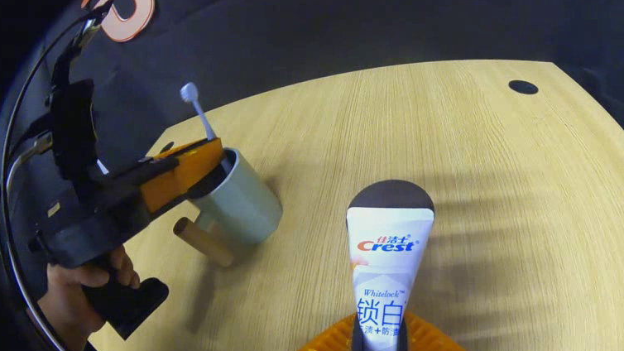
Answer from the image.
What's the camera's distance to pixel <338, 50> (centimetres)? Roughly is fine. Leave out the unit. 49
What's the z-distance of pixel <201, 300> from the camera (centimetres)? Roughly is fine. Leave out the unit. 24
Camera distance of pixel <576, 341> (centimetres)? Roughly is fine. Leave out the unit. 8
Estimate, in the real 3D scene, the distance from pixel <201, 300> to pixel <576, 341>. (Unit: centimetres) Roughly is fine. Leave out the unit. 34
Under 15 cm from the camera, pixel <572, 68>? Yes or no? No.
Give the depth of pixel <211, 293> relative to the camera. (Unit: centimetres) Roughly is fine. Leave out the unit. 24
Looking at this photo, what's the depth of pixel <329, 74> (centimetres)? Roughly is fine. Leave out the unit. 53
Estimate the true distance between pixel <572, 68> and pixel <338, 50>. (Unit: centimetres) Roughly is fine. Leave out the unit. 52
